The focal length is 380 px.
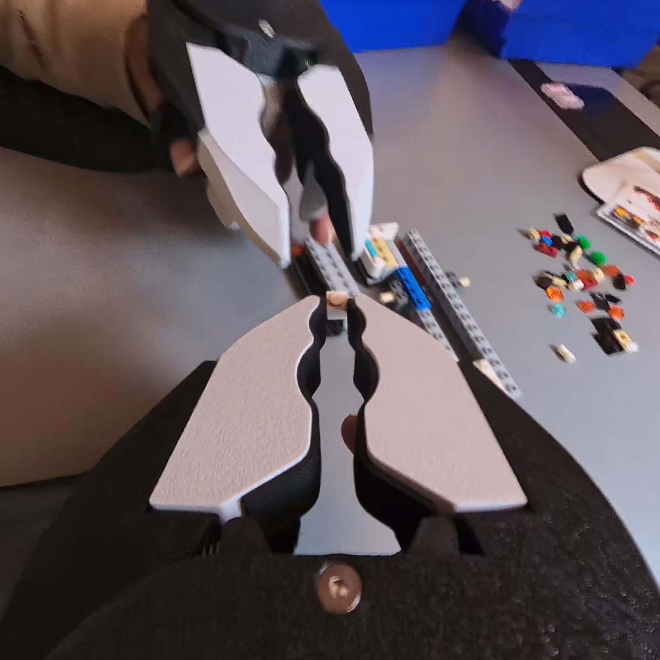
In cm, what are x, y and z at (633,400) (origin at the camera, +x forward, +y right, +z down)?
(22.4, 18.4, 4.3)

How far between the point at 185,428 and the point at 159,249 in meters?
0.183

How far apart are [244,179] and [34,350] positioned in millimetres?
136

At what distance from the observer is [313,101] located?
0.164 m

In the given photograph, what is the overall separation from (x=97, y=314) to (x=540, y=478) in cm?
21.1

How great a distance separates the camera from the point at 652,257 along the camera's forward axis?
0.308m

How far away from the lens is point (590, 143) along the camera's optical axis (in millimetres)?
408

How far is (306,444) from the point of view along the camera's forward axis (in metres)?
0.074

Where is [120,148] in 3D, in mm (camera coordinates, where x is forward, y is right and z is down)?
(253, -140, -122)

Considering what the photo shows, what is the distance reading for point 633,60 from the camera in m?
0.559

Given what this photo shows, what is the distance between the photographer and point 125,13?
0.695 ft

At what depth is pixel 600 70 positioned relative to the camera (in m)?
0.547

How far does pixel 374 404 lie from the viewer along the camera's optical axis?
0.083 meters

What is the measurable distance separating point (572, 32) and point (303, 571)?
2.286ft

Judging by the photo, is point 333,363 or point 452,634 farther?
point 333,363

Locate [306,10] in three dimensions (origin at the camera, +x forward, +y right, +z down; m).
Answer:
(0.176, -0.011, -0.151)

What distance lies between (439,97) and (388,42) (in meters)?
0.111

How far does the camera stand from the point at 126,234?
0.765ft
